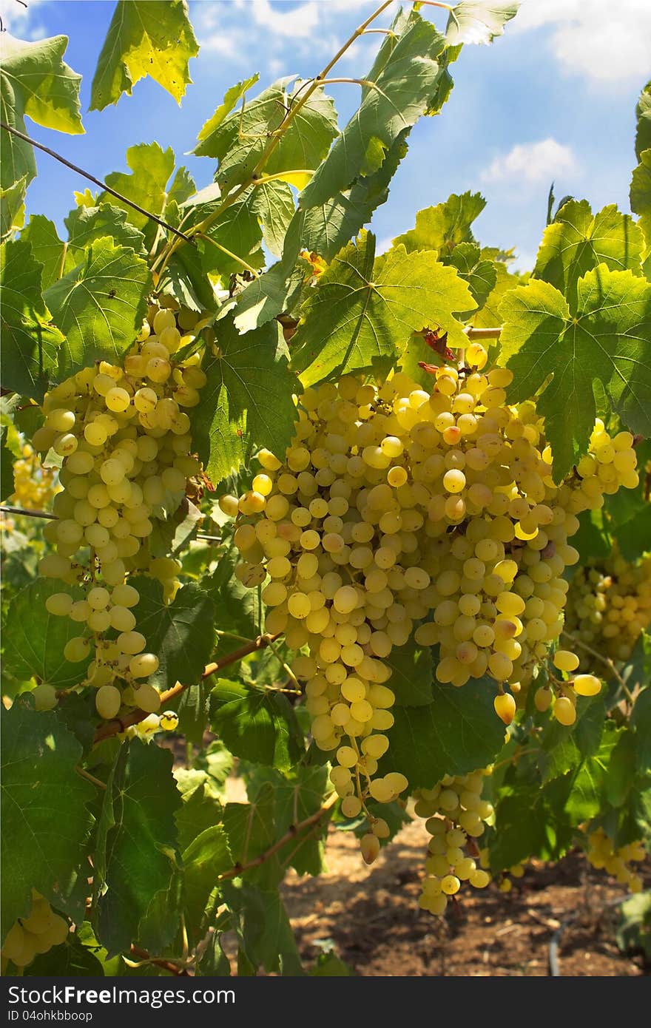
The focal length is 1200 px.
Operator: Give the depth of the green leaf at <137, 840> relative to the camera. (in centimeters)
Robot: 72.4 cm
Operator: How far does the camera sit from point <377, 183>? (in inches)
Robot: 26.9 in
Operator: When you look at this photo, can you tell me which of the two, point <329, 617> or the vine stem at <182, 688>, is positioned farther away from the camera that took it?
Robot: the vine stem at <182, 688>
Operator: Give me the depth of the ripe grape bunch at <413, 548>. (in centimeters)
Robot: 69.5 cm
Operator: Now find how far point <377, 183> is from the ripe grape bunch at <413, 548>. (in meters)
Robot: 0.209 m
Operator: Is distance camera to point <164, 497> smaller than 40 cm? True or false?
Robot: false
